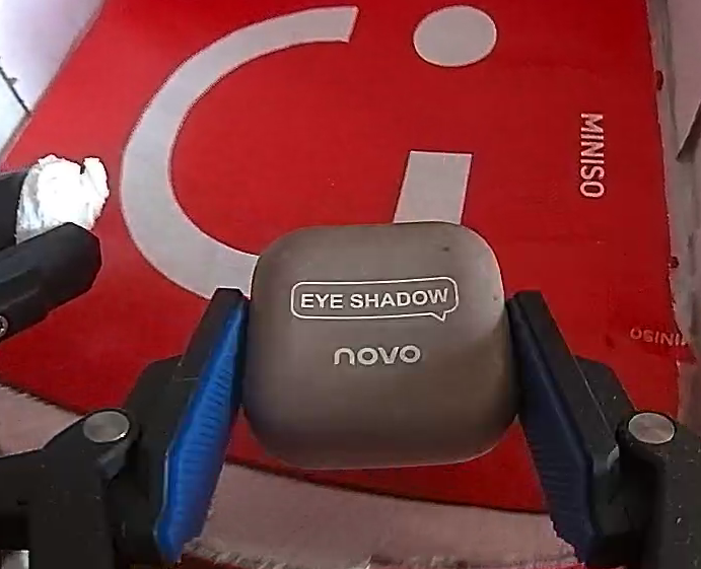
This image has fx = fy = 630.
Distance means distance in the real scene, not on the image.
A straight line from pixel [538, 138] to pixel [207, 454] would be 15.2 cm long.
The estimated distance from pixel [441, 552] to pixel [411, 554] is 0.7 cm.
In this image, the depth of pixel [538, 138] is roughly 19.5 cm.
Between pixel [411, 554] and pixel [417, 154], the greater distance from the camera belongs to pixel [417, 154].
